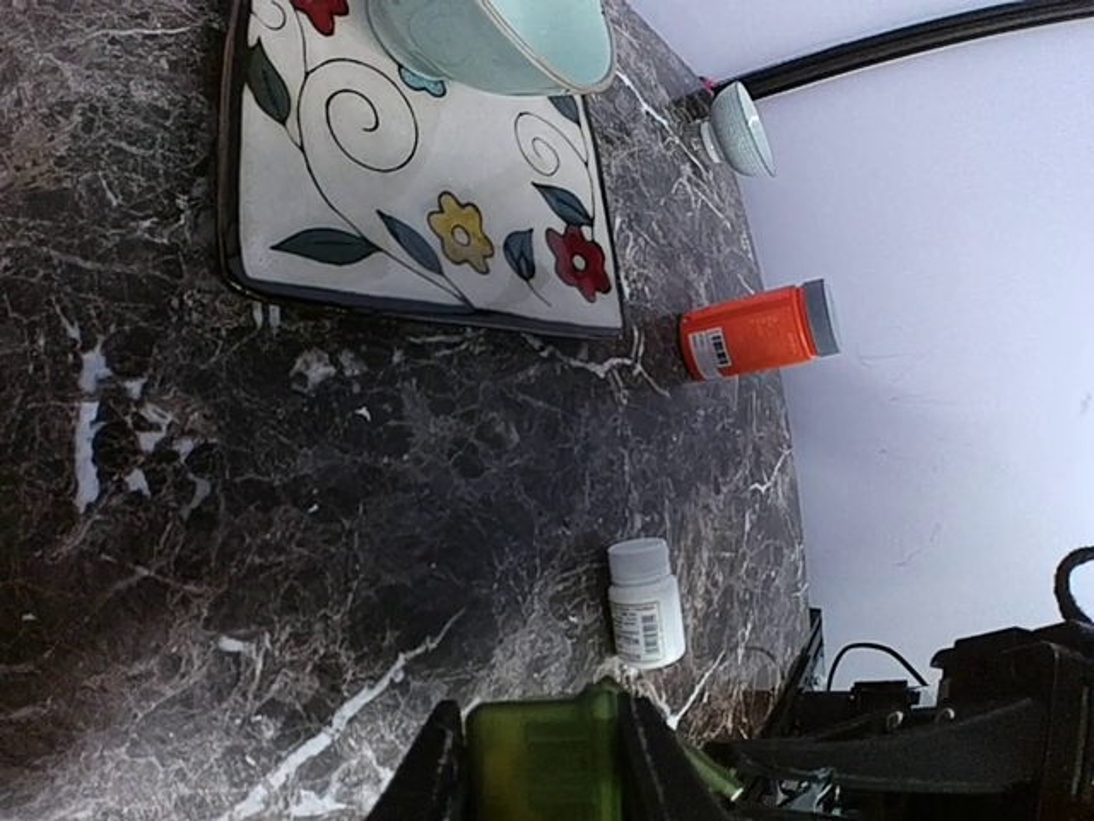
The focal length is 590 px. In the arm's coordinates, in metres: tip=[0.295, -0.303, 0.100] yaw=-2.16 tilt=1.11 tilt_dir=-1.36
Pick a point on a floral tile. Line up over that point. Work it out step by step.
Floral tile: at (388, 189)
Spot straight below the gripper: (287, 664)
Error right in the picture ≈ 0.015 m
Error up in the picture ≈ 0.152 m
Picture right, in the arm's axes = (cos(yaw), sin(yaw)) = (cos(-2.16), sin(-2.16)) = (-0.556, -0.831)
Picture up, in the arm's axes = (-sin(yaw), cos(yaw)) = (0.831, -0.556)
Move = error right * picture right + error up * picture up = 0.015 * (-0.556, -0.831) + 0.152 * (0.831, -0.556) = (0.118, -0.097) m
New position = tip + move = (0.295, -0.303) + (0.118, -0.097) = (0.413, -0.400) m
Length of the move = sqrt(0.118^2 + (-0.097)^2) = 0.153 m
Lined up already (within 0.02 m)? 0.153 >= 0.02, so no
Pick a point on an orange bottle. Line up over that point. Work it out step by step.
Orange bottle: at (773, 329)
Spot straight below the gripper: (287, 664)
Error right in the picture ≈ 0.273 m
Error up in the picture ≈ 0.174 m
Picture right, in the arm's axes = (cos(yaw), sin(yaw)) = (cos(-2.16), sin(-2.16)) = (-0.556, -0.831)
Picture up, in the arm's axes = (-sin(yaw), cos(yaw)) = (0.831, -0.556)
Move = error right * picture right + error up * picture up = 0.273 * (-0.556, -0.831) + 0.174 * (0.831, -0.556) = (-0.007, -0.324) m
New position = tip + move = (0.295, -0.303) + (-0.007, -0.324) = (0.288, -0.627) m
Length of the move = sqrt((-0.007)^2 + (-0.324)^2) = 0.324 m
Lined up already (within 0.02 m)? 0.324 >= 0.02, so no
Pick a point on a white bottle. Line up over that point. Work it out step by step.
White bottle: at (643, 594)
Spot straight below the gripper: (287, 664)
Error right in the picture ≈ 0.162 m
Error up in the picture ≈ 0.017 m
Picture right, in the arm's axes = (cos(yaw), sin(yaw)) = (cos(-2.16), sin(-2.16)) = (-0.556, -0.831)
Picture up, in the arm's axes = (-sin(yaw), cos(yaw)) = (0.831, -0.556)
Move = error right * picture right + error up * picture up = 0.162 * (-0.556, -0.831) + 0.017 * (0.831, -0.556) = (-0.076, -0.144) m
New position = tip + move = (0.295, -0.303) + (-0.076, -0.144) = (0.219, -0.447) m
Length of the move = sqrt((-0.076)^2 + (-0.144)^2) = 0.163 m
Lined up already (within 0.02 m)? 0.163 >= 0.02, so no
